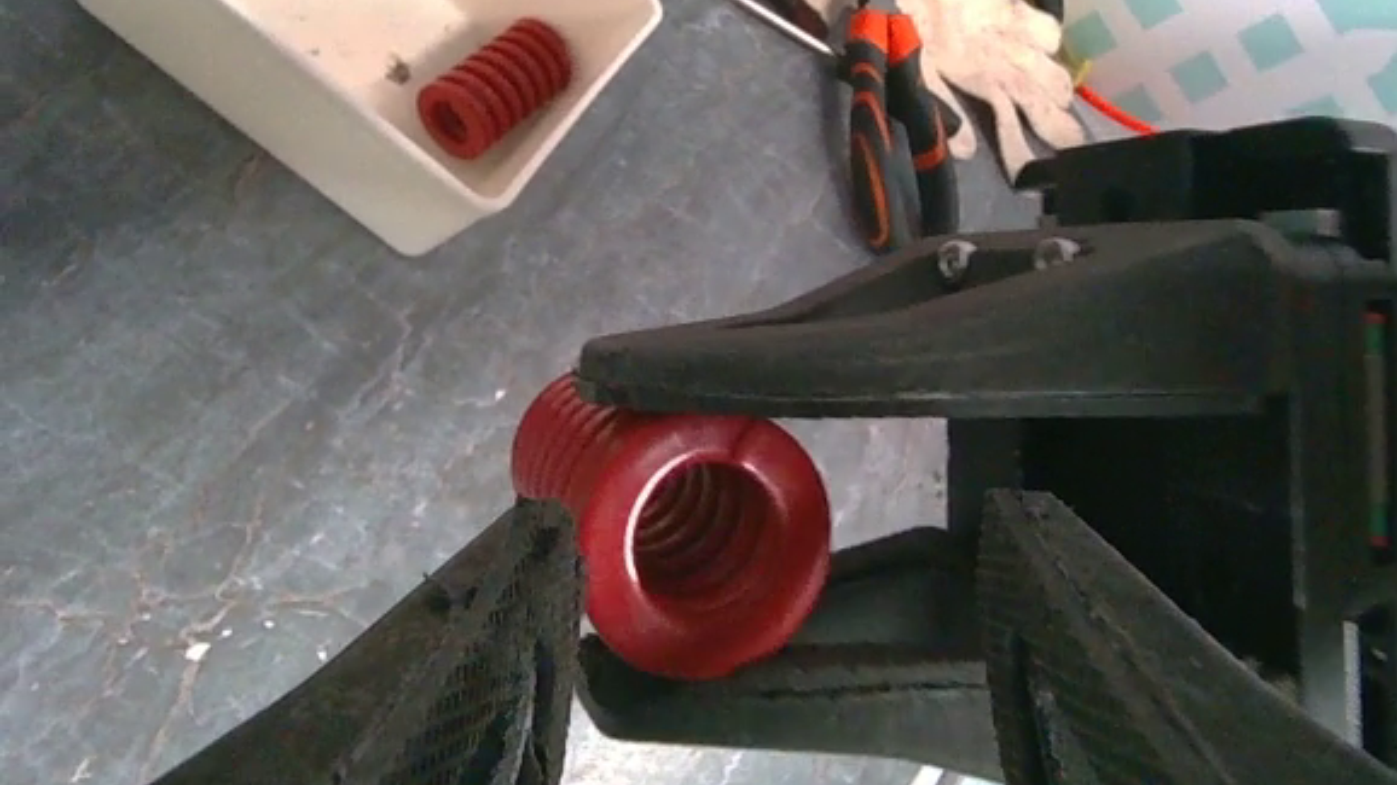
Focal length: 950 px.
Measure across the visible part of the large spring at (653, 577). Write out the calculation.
Actual size ≈ 2.6 cm
Edge pixels: (631, 666), (694, 415)
Size in pixels = √((694 − 631)² + (666 − 415)²) = 259 px
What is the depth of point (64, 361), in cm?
25.2
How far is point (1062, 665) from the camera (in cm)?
6.4
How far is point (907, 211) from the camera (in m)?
0.459
